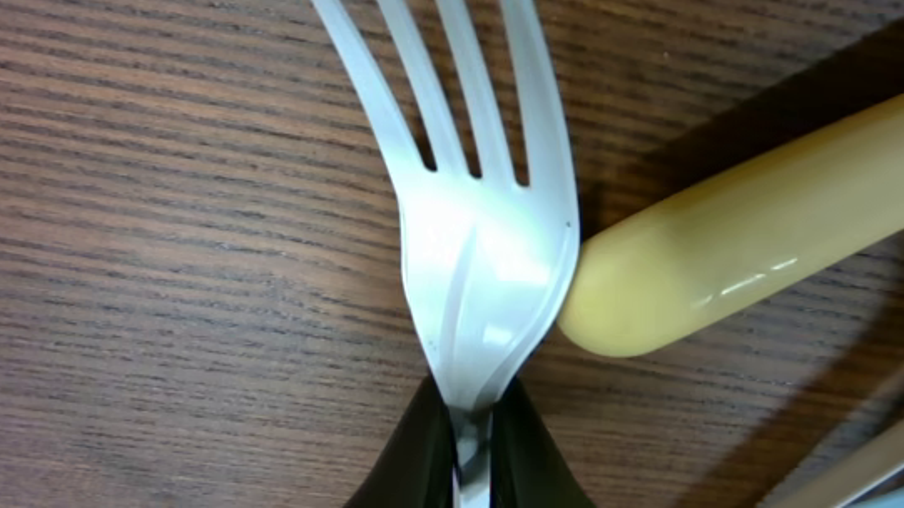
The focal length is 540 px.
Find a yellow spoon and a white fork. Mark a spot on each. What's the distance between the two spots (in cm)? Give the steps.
Yellow spoon: at (767, 223), depth ≈ 7.1 cm
White fork: at (488, 229), depth ≈ 8.0 cm
Offset across the image ≈ 3.7 cm
Depth offset = 8.0 - 7.1 = 0.9 cm
Straight-line distance = sqrt(offset across the image^2 + depth offset^2) = sqrt(3.7^2 + 0.9^2) = 3.8 cm
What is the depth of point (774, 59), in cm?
7.4
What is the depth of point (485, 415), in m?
0.086
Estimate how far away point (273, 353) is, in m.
0.096
